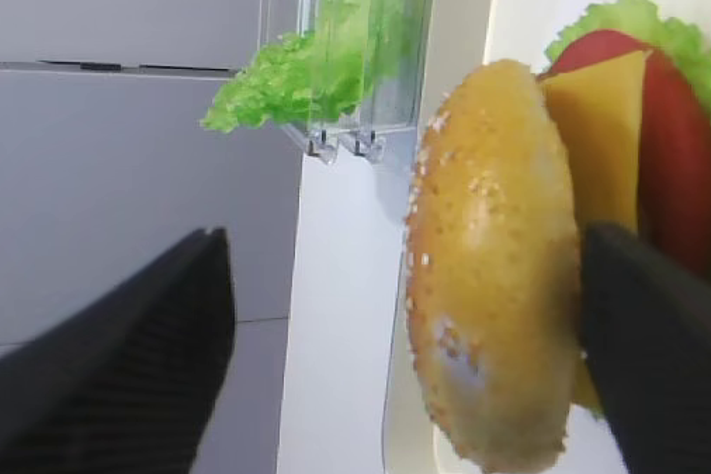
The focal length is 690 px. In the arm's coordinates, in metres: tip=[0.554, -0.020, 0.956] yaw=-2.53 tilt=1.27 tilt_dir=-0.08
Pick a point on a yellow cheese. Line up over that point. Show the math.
Yellow cheese: pixel (604, 138)
Spot straight below the gripper: (434, 302)
Offset right in the picture ≈ -0.012 m (measured parallel to the ground, though from here the point appears right of the landing spot)
Offset up in the picture ≈ 0.039 m
Picture right, in the arm's axes = (cos(yaw), sin(yaw)) = (cos(-2.53), sin(-2.53)) = (-0.819, -0.574)
Picture up, in the arm's axes = (-sin(yaw), cos(yaw)) = (0.574, -0.819)
Move = offset right × picture right + offset up × picture up = -0.012 × (-0.819, -0.574) + 0.039 × (0.574, -0.819) = (0.032, -0.025) m
Target = tip + move = (0.554, -0.020) + (0.032, -0.025) = (0.586, -0.045) m
Length of the move = √(0.032² + (-0.025)²) = 0.041 m
Lined up before moving (within 0.02 m)? 0.041 ≥ 0.02, so no
